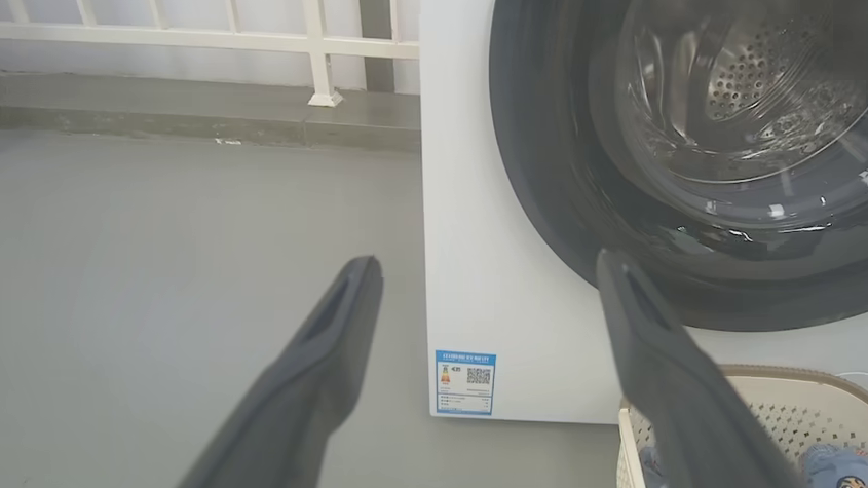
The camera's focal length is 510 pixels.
Seen from the camera, the blue energy sticker lies at a depth of 56 centimetres.
The camera depth at the basket is 56 centimetres.
The basket at (813, 409) and the blue energy sticker at (465, 370) are 39 centimetres apart.
The blue energy sticker is approximately 6 centimetres in width.
